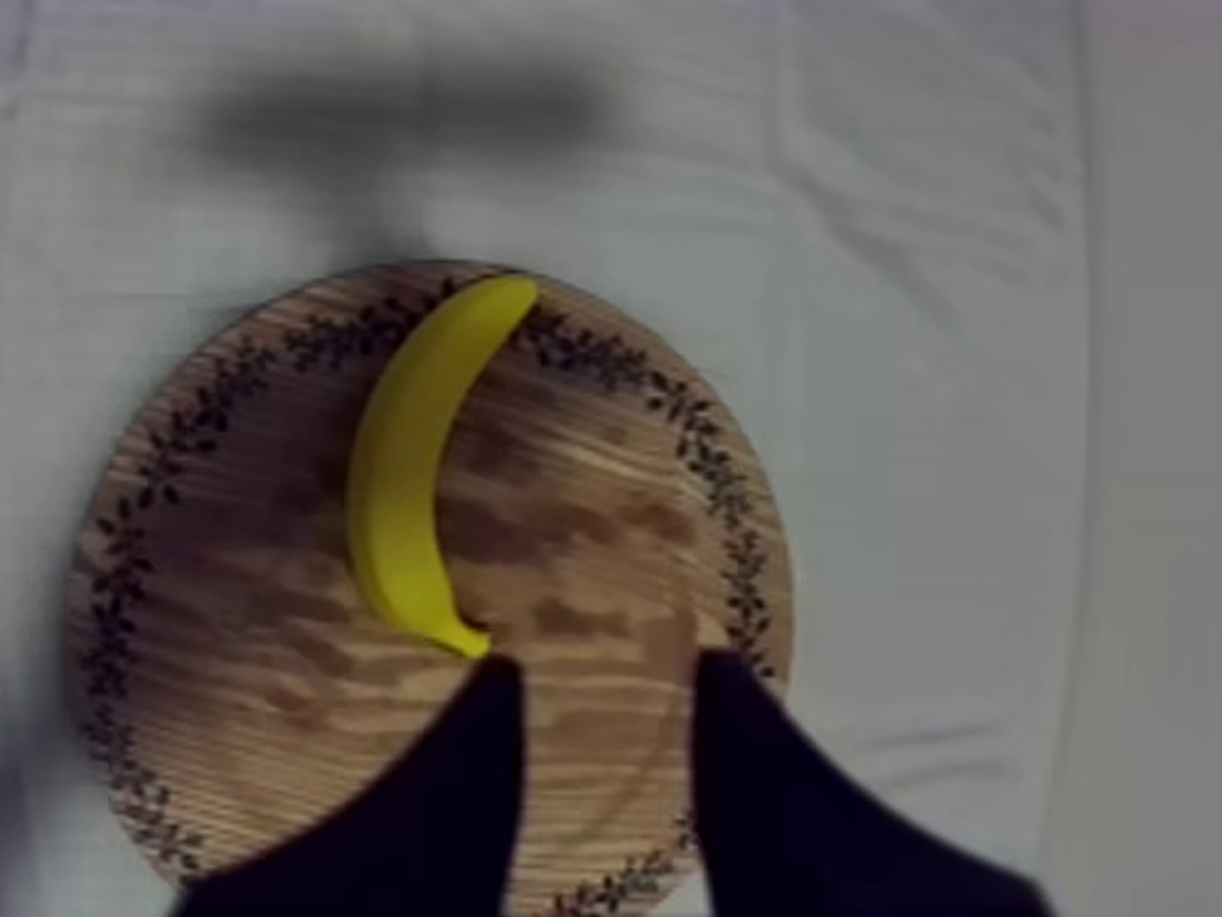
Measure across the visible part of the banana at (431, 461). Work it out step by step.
Real size ≈ 12.4 cm
Edges: (409, 628), (455, 292)
Apparent size = √((455 - 409)² + (628 - 292)²) = 339 px
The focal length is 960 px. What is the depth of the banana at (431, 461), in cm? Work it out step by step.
Distance = focal length · real size / apparent size = 960 · 12.4 / 339 = 35.1 cm
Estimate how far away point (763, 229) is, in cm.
41.4
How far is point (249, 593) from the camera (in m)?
0.341
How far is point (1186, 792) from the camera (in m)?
0.439
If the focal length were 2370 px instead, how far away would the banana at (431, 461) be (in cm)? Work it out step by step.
Distance = focal length · real size / apparent size = 2370 · 12.4 / 339 = 86.7 cm
